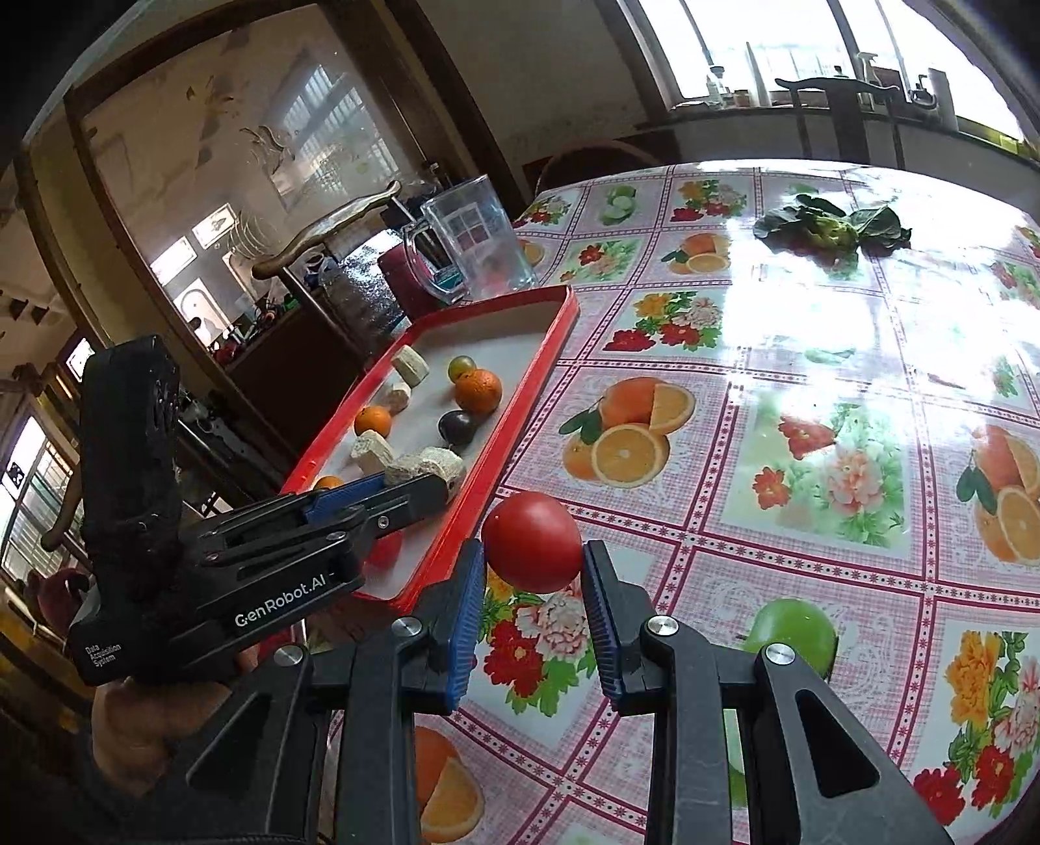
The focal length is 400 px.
Q1. For a vector drawn from the red tomato at [532, 541] to the green fruit at [796, 623] in image coordinates, does its horizontal component point right or left? Return JSON.
A1. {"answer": "right"}

Q2. Cutting a taut straight cable from the camera to each object, which object, the orange at [630, 455] or the green fruit at [796, 623], gets the longer cable? Return JSON.
A2. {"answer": "the orange"}

Q3. Taking error as where the robot ended minus where it should be, in image x increasing rightward: if it should be at the green fruit at [796, 623] but ended at the orange at [630, 455], is the error negative or positive? Return JSON.
A3. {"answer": "negative"}

